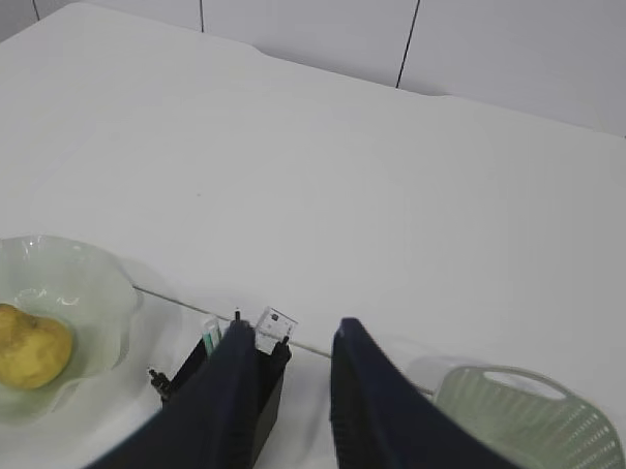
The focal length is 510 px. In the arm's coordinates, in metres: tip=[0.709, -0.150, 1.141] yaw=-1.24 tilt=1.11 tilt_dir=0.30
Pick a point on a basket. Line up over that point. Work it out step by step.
Basket: at (558, 438)
Going straight down, the gripper lands: below the image
Offset right in the image ≈ 0.261 m
Offset up in the image ≈ 0.077 m
Image right, in the arm's axes = (cos(yaw), sin(yaw)) = (cos(-1.24), sin(-1.24)) = (0.325, -0.946)
Image up, in the arm's axes = (-sin(yaw), cos(yaw)) = (0.946, 0.325)
Move = offset right * image right + offset up * image up = 0.261 * (0.325, -0.946) + 0.077 * (0.946, 0.325) = (0.158, -0.222) m
Goal = tip + move = (0.709, -0.150) + (0.158, -0.222) = (0.867, -0.372) m
Length of the move = sqrt(0.158^2 + (-0.222)^2) = 0.272 m
Lined up before the move (within 0.02 m)? 0.272 >= 0.02, so no
